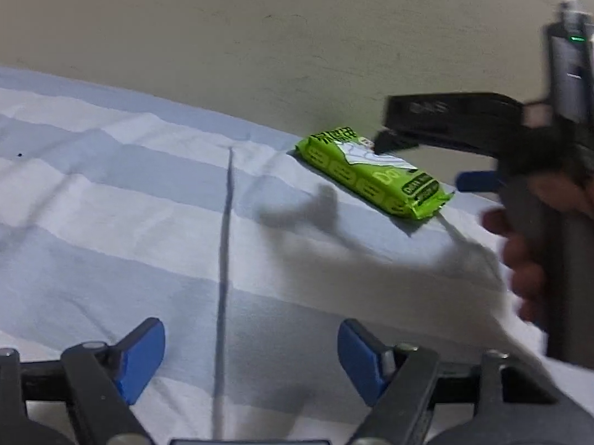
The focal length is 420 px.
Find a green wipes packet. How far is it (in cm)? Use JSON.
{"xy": [373, 178], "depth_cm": 30.2}
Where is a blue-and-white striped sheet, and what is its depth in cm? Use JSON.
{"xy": [39, 218], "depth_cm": 19.7}
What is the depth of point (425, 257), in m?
0.266
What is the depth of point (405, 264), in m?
0.252
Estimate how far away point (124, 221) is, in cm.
21.5
